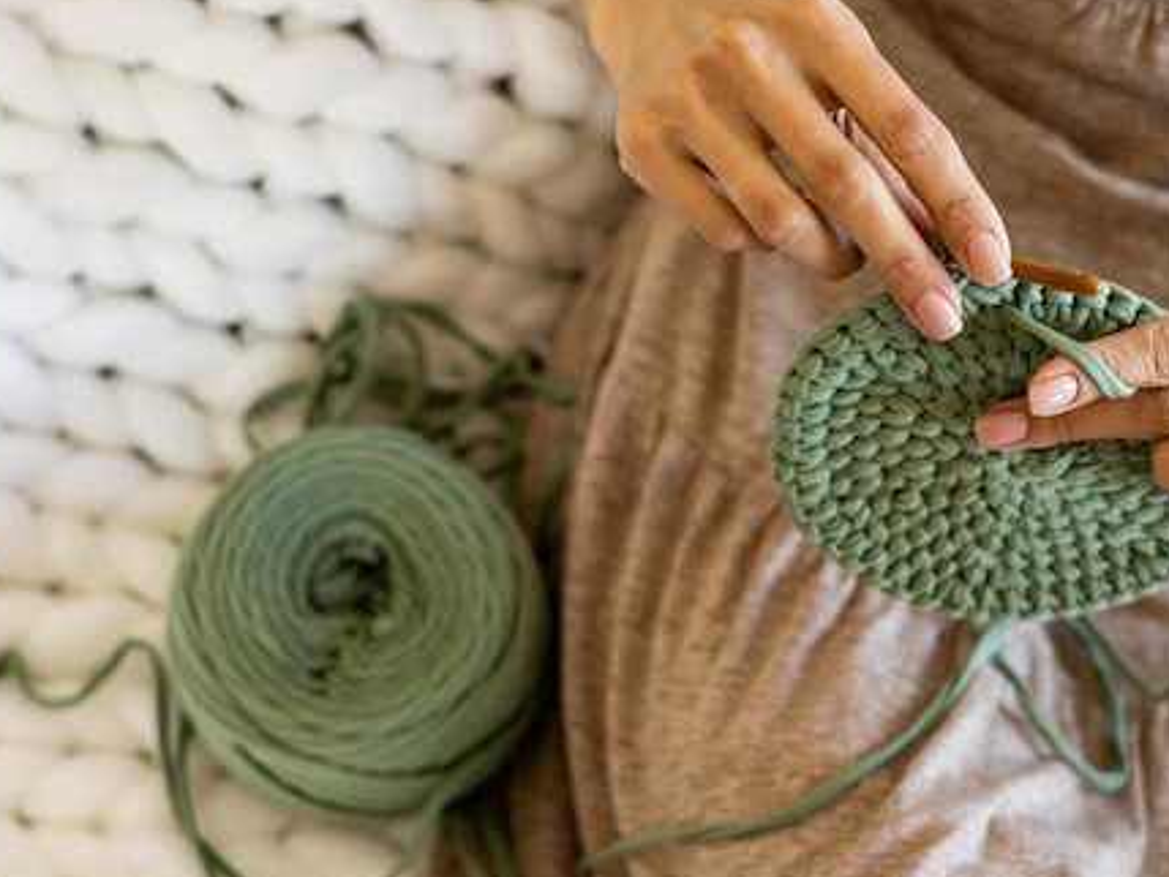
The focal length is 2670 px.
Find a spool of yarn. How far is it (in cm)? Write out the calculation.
Position in the image: (358, 625)
Opposite edges: (320, 428), (393, 815)
Size in pixels = sqrt((393 - 320)^2 + (815 - 428)^2) = 394 px
Real size: about 15.0 cm
Depth = focal length * real size / size in pixels = 2670 * 15.0 / 394 = 101.6 cm
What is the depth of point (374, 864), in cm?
103.7
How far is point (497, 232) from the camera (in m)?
1.10
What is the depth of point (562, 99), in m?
1.07
